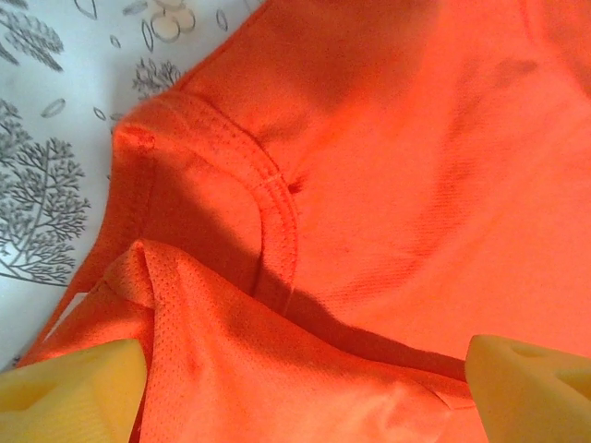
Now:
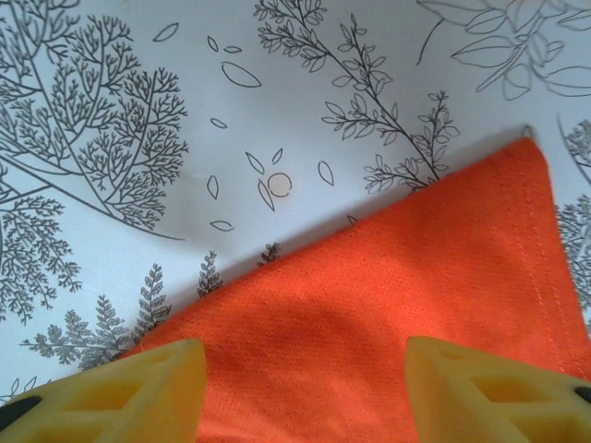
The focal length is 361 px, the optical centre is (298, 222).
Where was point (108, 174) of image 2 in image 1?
[10, 239]
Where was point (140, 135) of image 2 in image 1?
[40, 199]
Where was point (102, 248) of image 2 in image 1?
[13, 311]
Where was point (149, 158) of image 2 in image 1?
[52, 218]
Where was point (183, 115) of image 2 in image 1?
[81, 176]
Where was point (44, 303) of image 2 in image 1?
out of view
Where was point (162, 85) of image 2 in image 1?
[56, 153]
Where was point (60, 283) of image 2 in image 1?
out of view
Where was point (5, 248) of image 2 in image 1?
out of view
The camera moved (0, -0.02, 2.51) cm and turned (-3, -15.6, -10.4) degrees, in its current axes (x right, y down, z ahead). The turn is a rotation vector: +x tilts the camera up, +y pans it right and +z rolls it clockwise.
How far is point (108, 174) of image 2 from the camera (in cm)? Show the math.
In image 1: (10, 239)
Lens distortion: small
Corrected for the turn = (10, 239) rotated by (3, 15.6, 10.4) degrees = (147, 183)
Parallax in x = 147 − 108 = 39 px
Pixels from centre = 147 − 298 = -151 px
Depth = (focal length × move right − pixels from centre × move ahead) / parallax = (361 × 0 − (-151) × 2.51) / 39 = (0 − (-379.01)) / 39 = 379.01 / 39 = 9.7 cm
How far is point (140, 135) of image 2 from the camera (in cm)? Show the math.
In image 1: (40, 199)
Lens distortion: small
Corrected for the turn = (40, 199) rotated by (3, 15.6, 10.4) degrees = (174, 152)
Parallax in x = 174 − 140 = 34 px
Pixels from centre = 174 − 298 = -124 px
Depth = (focal length × move right − pixels from centre × move ahead) / parallax = (361 × 0 − (-124) × 2.51) / 34 = (0 − (-311.24)) / 34 = 311.24 / 34 = 9.2 cm
